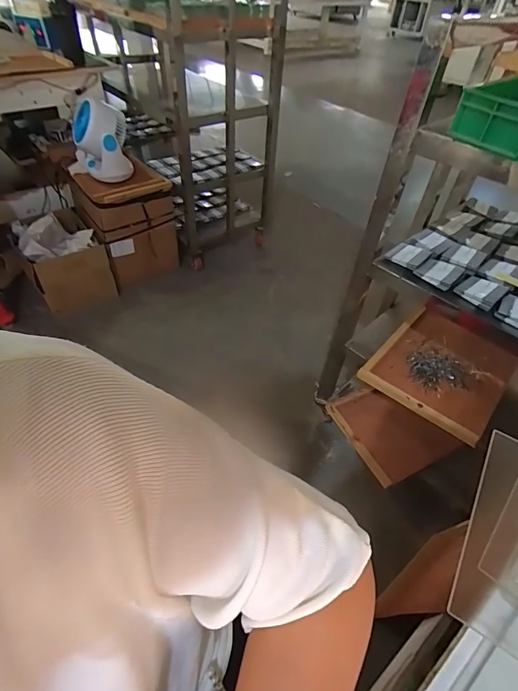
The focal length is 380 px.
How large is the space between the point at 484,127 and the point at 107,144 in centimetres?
136.1

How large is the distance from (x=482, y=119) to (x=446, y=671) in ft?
2.28

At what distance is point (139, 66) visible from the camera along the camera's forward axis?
2.15 meters

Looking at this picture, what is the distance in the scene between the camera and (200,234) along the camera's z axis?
1.82m

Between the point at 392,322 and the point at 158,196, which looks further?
the point at 158,196

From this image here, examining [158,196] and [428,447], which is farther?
[158,196]

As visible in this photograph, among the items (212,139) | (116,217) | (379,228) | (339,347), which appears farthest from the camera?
(212,139)

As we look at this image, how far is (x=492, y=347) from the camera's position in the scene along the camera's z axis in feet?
3.42

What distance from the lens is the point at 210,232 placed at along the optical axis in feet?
6.16

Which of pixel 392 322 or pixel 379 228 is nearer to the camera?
pixel 379 228

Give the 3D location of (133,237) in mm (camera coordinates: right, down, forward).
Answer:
(-548, -472, 1648)

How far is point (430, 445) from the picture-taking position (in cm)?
107.8

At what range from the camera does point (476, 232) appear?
0.94 metres

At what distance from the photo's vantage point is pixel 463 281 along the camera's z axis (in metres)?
0.80

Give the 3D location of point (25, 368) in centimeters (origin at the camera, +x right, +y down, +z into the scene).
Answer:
(-9.9, 1.0, 15.9)

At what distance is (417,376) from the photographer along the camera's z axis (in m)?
0.96

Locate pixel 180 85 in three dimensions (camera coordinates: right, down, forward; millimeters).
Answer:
(-375, -1241, 1801)

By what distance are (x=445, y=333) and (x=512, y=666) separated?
2.974 ft

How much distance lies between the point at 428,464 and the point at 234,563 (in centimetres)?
100.3

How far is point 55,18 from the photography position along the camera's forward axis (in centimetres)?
163.8

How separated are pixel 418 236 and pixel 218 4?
4.281 feet

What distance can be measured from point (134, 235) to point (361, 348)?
3.742 ft

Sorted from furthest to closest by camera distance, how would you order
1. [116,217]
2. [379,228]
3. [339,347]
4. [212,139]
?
[212,139] > [116,217] > [339,347] > [379,228]
